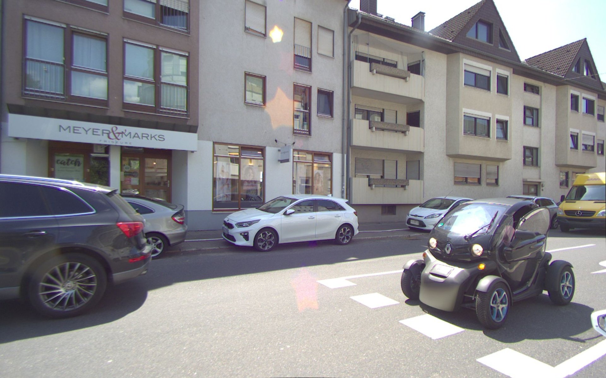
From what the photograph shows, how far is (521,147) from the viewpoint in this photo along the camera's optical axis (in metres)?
22.4

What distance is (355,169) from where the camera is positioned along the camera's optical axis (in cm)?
1687

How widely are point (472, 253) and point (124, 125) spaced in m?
10.4

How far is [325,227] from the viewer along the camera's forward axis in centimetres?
930

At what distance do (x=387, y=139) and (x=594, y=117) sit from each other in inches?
908

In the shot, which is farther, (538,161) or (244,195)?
(538,161)

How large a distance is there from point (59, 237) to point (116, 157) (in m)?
7.55

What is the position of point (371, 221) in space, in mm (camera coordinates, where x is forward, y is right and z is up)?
(15464, 3320, -1462)

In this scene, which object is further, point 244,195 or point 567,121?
point 567,121

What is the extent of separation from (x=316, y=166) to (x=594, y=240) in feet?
38.7

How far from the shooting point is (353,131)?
1503 cm

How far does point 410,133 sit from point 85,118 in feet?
47.0

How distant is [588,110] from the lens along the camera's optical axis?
81.7 ft

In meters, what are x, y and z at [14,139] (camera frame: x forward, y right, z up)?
(8.80, -8.25, 1.41)

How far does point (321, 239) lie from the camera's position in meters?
9.92

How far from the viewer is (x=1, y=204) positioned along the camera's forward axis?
384cm

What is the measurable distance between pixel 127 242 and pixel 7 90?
7.92 meters

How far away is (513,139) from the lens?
843 inches

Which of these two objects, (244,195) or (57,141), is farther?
(244,195)

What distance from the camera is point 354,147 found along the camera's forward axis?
16.6 m

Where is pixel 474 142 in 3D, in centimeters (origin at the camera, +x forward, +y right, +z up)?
(1859, 1013, 280)

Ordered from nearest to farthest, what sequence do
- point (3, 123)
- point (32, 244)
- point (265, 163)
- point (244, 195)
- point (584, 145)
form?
1. point (32, 244)
2. point (3, 123)
3. point (265, 163)
4. point (244, 195)
5. point (584, 145)

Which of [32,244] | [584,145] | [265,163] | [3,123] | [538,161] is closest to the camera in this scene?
[32,244]
